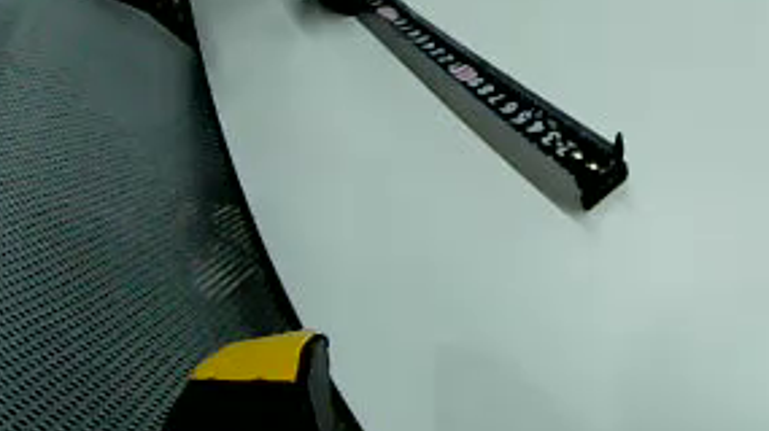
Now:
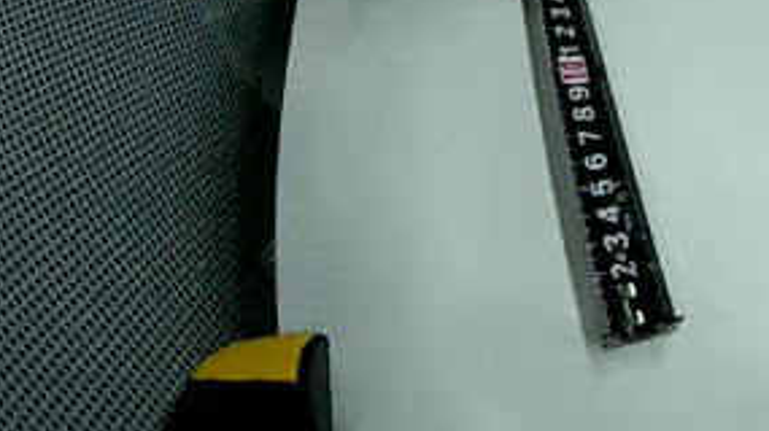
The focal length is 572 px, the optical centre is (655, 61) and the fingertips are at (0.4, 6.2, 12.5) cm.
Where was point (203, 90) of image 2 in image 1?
[170, 232]
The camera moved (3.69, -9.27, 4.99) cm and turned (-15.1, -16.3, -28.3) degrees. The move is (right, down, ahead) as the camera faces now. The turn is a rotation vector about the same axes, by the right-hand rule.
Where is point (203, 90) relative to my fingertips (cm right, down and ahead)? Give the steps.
In image 1: (170, 232)
Lens distortion: too large to triangulate
Depth by eye ≈ 19.5 cm
Right of the camera ≈ -19.9 cm
Down from the camera ≈ 1.2 cm
Offset = (right, down, depth) − fingertips = (-19.9, 1.2, 19.5) − (0.4, 6.2, 12.5) = (-20.3, -5.0, 7.0) cm
Between the fingers? no
